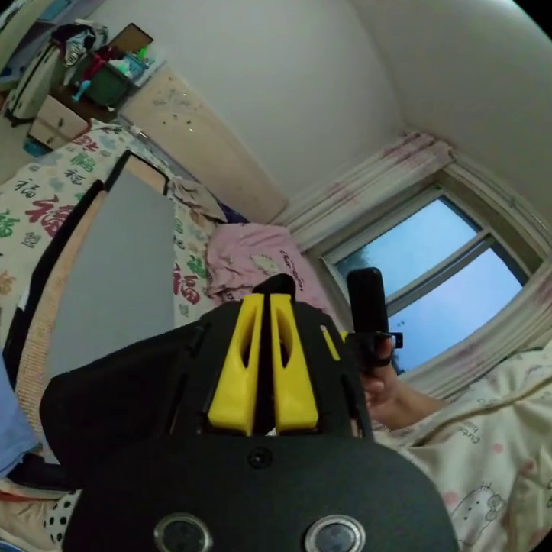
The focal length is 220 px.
Prompt: Checking: how far is the spot at 448,260 from my camera right now? Answer in a sentence.
Response: Looking through the camera, the spot at 448,260 is about 5.8 feet away.

Prompt: Camera distance of the spot at 268,103? Answer in a sentence.
Response: The image puts the spot at 268,103 at a depth of 6.1 feet.

Prompt: From the camera, how far is the spot at 424,352? Answer in a sentence.
Response: The image puts the spot at 424,352 at a depth of 5.3 feet.

